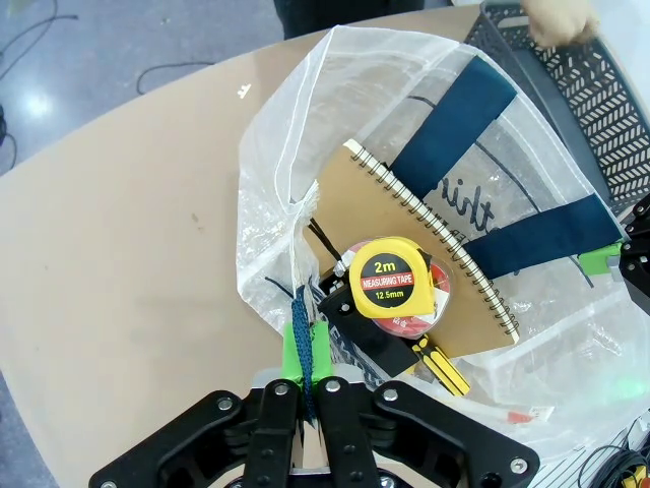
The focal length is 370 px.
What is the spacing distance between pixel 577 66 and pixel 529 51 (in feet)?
0.249

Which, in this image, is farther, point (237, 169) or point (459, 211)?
point (237, 169)

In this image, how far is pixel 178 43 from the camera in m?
1.338

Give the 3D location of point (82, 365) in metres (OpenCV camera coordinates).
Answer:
(-0.265, 0.127, 0.328)

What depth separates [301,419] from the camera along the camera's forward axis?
9.6 cm

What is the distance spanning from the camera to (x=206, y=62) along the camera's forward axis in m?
1.339

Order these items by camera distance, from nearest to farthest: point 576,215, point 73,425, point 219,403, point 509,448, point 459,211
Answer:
point 509,448 < point 219,403 < point 576,215 < point 459,211 < point 73,425

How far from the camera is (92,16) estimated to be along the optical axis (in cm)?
130.2

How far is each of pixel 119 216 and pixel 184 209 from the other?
0.076 metres

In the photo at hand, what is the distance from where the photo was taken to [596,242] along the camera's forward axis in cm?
18.2

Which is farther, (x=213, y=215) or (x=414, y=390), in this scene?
(x=213, y=215)

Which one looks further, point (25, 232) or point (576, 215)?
point (25, 232)

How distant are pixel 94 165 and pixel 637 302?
0.509 m

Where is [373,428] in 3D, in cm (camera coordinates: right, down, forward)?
(1.4, 5.2, 9.8)

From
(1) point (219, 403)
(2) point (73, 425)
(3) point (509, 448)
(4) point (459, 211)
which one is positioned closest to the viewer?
(3) point (509, 448)

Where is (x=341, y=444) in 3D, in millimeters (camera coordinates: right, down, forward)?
(4, 46, 78)

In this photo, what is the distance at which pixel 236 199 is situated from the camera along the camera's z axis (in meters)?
0.377

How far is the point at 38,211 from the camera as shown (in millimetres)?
339

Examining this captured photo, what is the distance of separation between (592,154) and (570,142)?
1.55 inches

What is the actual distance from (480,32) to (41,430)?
0.661m

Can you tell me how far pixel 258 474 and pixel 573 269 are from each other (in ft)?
0.824

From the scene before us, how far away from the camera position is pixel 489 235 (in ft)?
0.779

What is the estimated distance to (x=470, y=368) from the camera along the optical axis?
29.8 centimetres
